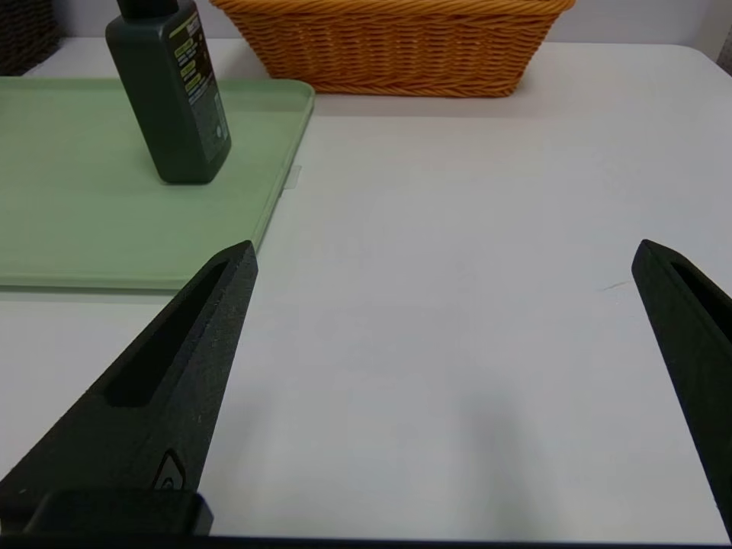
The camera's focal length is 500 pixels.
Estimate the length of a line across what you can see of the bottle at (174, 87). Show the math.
True size ≈ 5.5 cm
Edge pixels: (129, 101), (214, 76)
Size in the image = √((214 − 129)² + (101 − 76)²) = 89 px
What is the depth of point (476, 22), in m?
0.387
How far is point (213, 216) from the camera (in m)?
0.313
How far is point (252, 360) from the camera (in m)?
0.234
